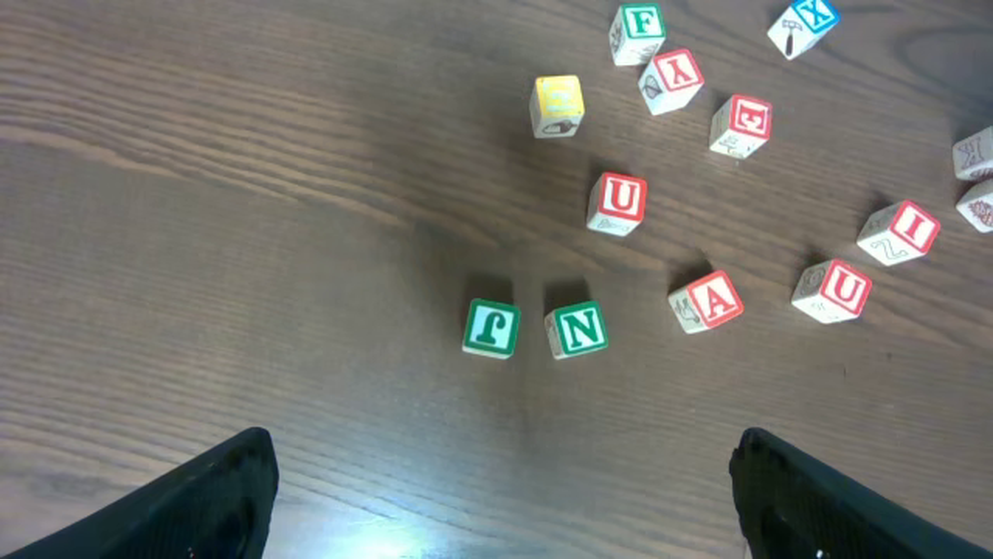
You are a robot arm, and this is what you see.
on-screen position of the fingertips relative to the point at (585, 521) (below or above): above
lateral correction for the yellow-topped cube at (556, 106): right
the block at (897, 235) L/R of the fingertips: right
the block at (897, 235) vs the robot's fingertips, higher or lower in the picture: higher
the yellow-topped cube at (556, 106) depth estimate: 13.5 inches
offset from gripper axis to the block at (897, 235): right: 10.8 inches, then down: 2.0 inches
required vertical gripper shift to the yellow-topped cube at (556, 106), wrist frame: up: 1.1 inches
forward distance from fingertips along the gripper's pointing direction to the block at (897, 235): 9.9 inches
